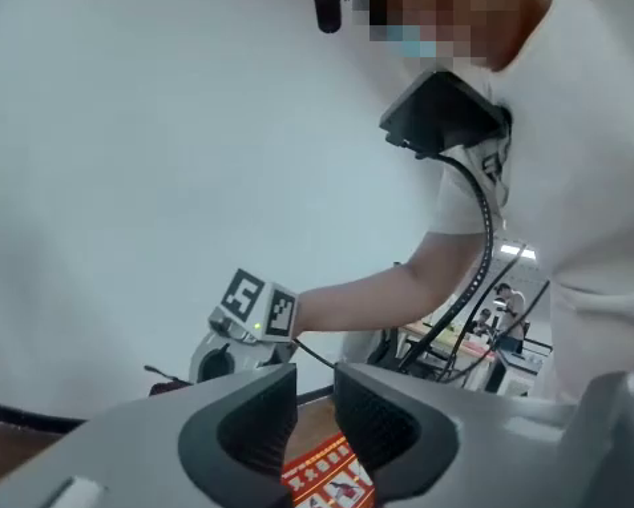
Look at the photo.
### whether the spot at (355, 177) is farther from the viewer than the spot at (172, 132)
Yes or no?
yes

### Which is the more distant of the spot at (235, 310) and the spot at (313, 309)?
The spot at (313, 309) sits farther back.

### Estimate how far from the lens the spot at (432, 390) is. I need it in cm.
About 6.6 cm from the camera.

### Depth estimate for the spot at (328, 100), please. I need it in cm.
88.7 cm from the camera.

